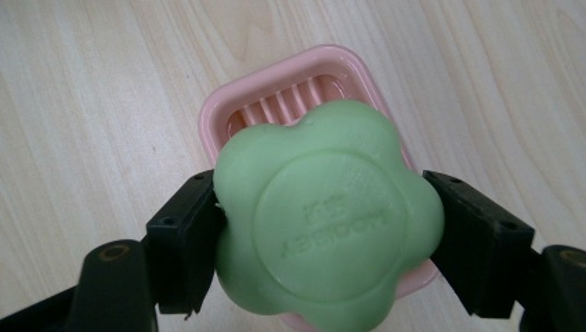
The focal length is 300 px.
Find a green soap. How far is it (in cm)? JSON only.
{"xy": [335, 213], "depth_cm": 6.9}
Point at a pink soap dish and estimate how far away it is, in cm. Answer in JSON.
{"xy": [324, 75], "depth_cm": 14.0}
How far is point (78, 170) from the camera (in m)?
0.168
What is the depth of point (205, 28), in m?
0.172
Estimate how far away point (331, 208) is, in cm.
6.9
